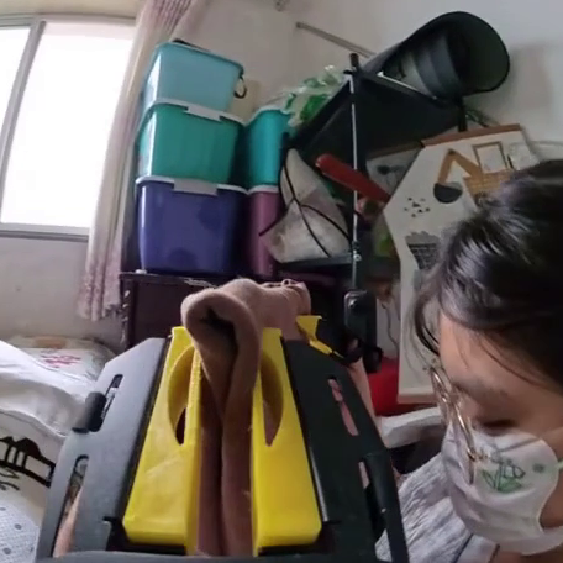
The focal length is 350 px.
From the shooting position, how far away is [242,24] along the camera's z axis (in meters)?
2.246

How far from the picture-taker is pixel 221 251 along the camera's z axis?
1.530m

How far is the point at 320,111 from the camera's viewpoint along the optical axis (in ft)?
3.534

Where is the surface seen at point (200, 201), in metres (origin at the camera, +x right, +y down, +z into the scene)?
(-0.345, -0.353, 1.474)

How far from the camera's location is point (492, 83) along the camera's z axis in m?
0.943

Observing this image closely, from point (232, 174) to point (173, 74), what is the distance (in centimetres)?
57.3

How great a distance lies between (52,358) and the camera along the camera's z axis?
1.350 meters

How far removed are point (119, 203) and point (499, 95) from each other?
72.38 inches

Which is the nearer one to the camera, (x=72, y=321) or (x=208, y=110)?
(x=208, y=110)

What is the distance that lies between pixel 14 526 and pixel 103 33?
3046 millimetres

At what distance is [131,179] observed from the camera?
180.0cm

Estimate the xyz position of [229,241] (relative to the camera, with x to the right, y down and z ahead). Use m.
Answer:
(-0.232, -0.182, 1.543)

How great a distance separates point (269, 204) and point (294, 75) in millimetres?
1538

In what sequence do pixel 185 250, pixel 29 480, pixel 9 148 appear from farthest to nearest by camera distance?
pixel 9 148, pixel 185 250, pixel 29 480

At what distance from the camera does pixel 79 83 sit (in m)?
2.030

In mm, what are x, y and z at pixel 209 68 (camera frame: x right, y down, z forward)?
(-318, -1061, 1525)

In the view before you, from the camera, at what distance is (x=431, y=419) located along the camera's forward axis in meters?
0.880

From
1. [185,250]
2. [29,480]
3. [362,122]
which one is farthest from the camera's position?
[185,250]

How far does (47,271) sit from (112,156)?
80.7 cm

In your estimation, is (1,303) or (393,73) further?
(1,303)

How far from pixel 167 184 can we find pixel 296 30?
2.037 metres

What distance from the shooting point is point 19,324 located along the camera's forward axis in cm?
171.1
